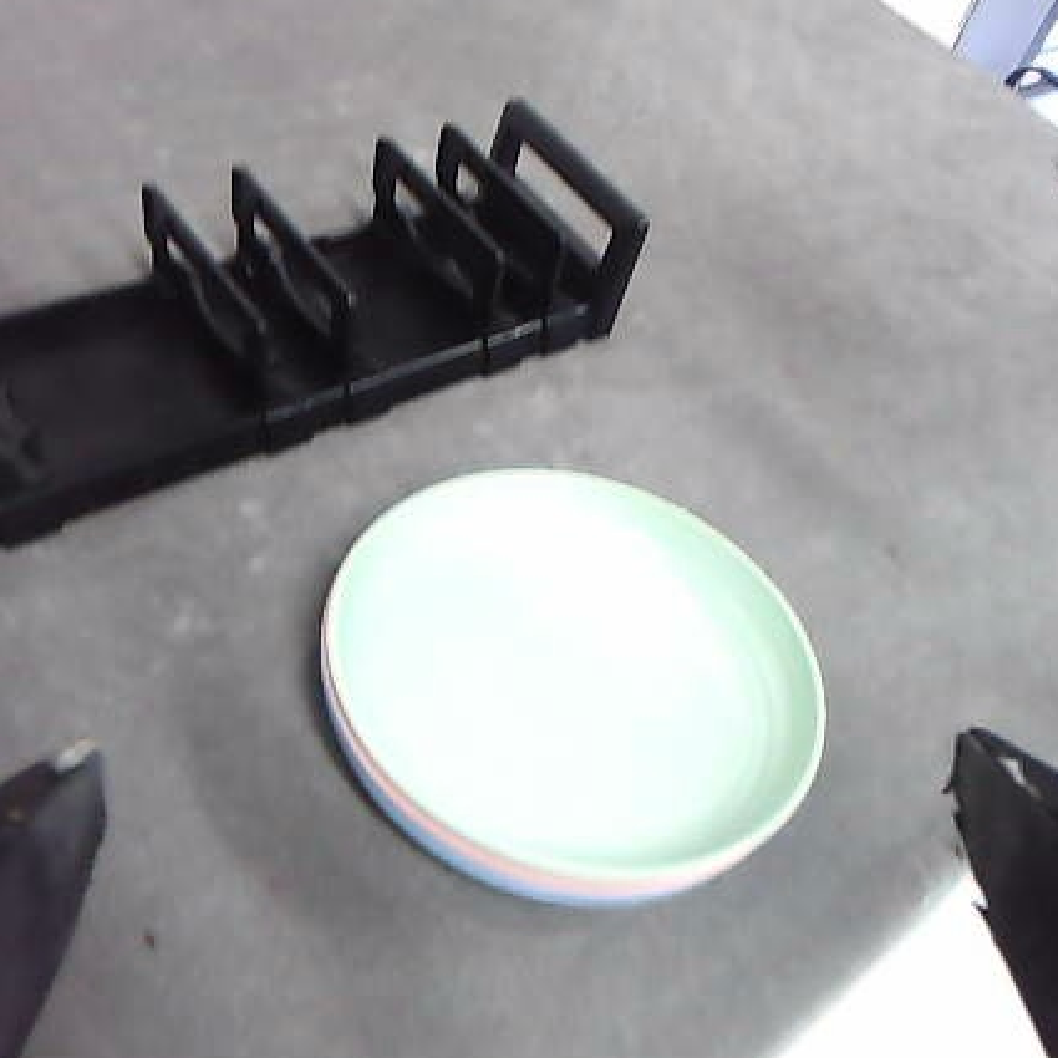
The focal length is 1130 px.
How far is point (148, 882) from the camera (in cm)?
39.4
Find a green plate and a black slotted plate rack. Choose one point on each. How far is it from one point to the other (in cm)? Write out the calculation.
Green plate: at (573, 673), depth ≈ 48.6 cm
Black slotted plate rack: at (190, 349), depth ≈ 55.5 cm
Difference across the image ≈ 23.8 cm
Depth difference = 55.5 - 48.6 = 6.9 cm
Total distance = sqrt(difference across the image^2 + depth difference^2) = sqrt(23.8^2 + 6.9^2) = 24.8 cm
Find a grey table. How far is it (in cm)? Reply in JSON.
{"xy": [912, 399], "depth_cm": 67.7}
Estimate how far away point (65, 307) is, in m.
0.54
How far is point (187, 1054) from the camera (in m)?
0.36
